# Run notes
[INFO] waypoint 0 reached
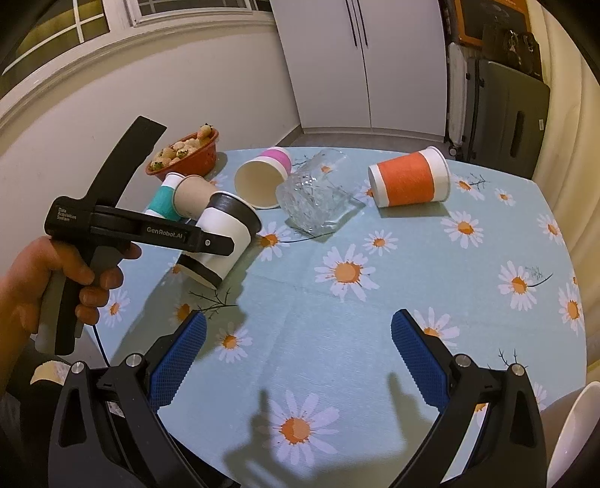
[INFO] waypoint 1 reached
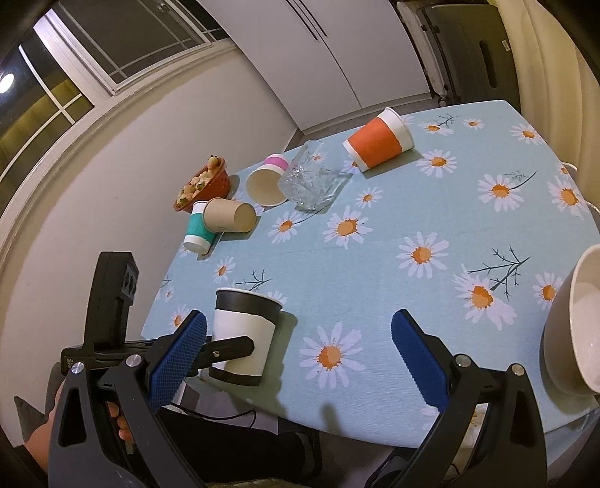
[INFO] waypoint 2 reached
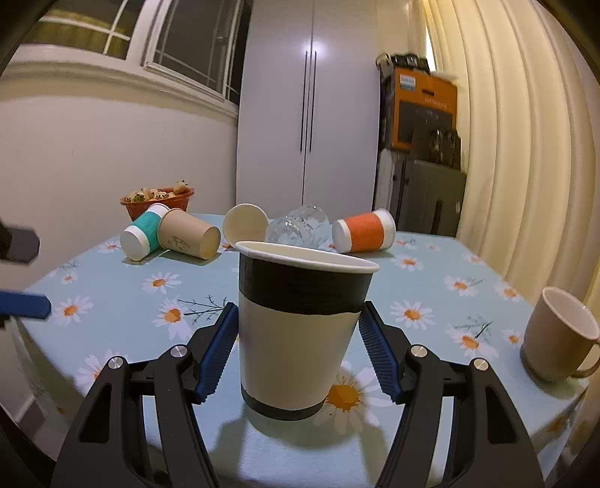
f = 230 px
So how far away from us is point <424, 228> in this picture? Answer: About 107.6 cm
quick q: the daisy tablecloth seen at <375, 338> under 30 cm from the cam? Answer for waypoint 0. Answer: Yes
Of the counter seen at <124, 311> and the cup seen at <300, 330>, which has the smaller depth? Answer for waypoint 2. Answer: The cup
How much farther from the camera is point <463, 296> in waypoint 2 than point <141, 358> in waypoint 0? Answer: 19.1 cm
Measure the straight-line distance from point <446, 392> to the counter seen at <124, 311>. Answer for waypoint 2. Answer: About 27.8 cm
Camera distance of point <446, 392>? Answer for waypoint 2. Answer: About 6.1 cm
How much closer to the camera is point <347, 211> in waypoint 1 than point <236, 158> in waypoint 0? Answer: 17.8 cm
